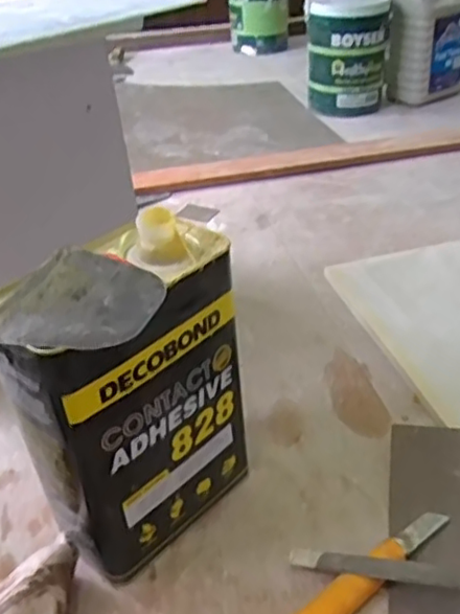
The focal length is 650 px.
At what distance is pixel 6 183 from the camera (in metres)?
0.743

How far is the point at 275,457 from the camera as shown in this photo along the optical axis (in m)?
0.618

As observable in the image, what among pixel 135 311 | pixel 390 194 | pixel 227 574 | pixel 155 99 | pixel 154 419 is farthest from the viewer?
pixel 155 99

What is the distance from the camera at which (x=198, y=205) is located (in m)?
1.110

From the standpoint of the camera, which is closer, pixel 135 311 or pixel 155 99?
pixel 135 311

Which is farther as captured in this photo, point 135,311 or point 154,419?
point 154,419

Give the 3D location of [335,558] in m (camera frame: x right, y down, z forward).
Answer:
(0.084, 0.200, 0.498)

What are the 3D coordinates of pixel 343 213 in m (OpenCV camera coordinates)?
(0.182, -0.148, 1.039)

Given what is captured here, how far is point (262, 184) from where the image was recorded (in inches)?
45.38

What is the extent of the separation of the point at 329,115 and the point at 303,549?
1.094 meters

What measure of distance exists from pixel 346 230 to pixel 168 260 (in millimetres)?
584

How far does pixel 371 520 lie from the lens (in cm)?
54.8

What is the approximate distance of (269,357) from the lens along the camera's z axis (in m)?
0.744

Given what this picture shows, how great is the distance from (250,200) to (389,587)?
0.737 metres

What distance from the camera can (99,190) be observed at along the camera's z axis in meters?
0.791

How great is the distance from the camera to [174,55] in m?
1.973

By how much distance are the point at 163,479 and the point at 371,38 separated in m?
1.136

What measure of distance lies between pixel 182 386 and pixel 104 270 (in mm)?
100

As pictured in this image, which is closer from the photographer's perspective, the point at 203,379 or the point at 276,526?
the point at 203,379

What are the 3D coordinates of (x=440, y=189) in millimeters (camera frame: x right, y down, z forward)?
(362, -200, 1109)

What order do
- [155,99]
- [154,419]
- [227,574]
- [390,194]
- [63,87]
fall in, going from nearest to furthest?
[154,419]
[227,574]
[63,87]
[390,194]
[155,99]

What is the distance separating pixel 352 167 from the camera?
119.2cm

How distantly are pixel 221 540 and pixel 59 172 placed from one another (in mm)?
453
